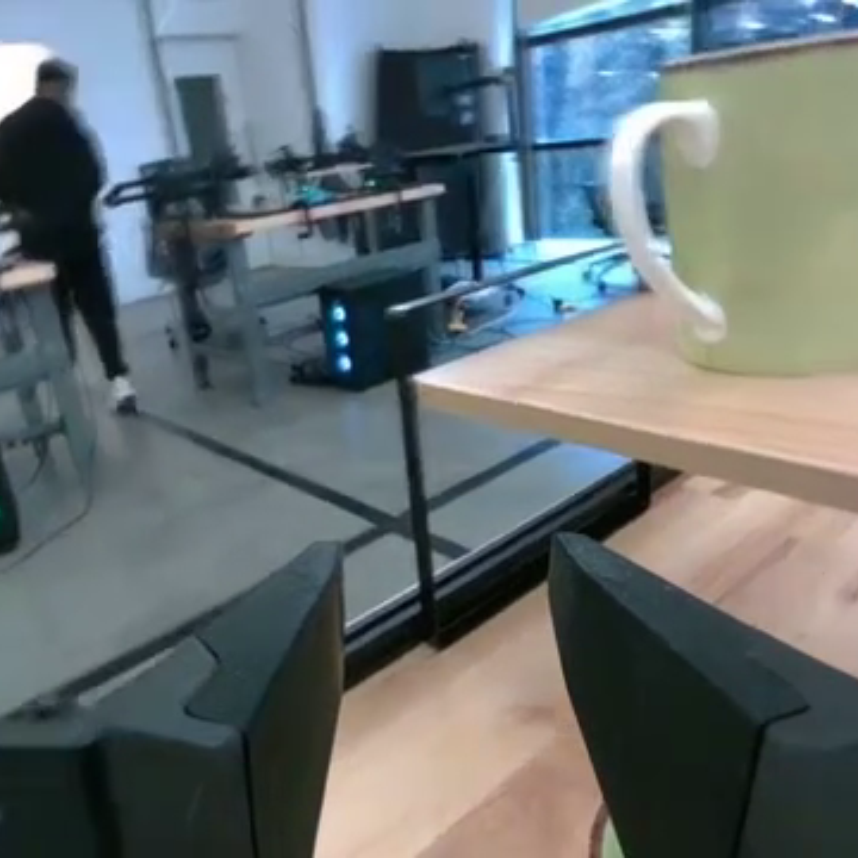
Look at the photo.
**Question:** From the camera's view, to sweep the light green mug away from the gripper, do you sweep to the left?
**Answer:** No.

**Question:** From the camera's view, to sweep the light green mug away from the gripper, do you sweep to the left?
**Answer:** No.

